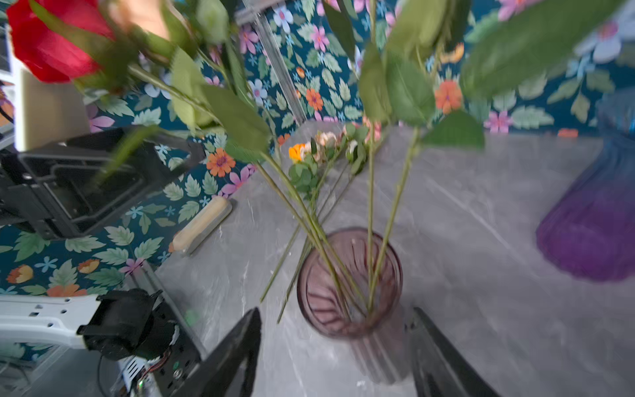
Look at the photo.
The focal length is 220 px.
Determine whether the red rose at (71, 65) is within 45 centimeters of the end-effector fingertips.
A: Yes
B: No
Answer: A
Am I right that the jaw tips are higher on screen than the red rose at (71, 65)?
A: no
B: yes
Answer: A
